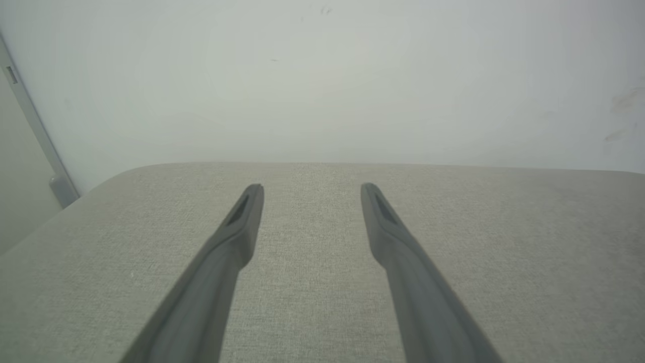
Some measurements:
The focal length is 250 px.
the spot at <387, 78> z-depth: 54.2 centimetres
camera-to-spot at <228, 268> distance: 7.1 centimetres
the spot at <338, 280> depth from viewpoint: 23.0 centimetres
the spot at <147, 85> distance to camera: 55.5 centimetres
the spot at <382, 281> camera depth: 22.9 centimetres
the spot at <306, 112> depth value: 57.9 centimetres
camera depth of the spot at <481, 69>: 53.0 centimetres
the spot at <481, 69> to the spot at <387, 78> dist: 20.8 centimetres
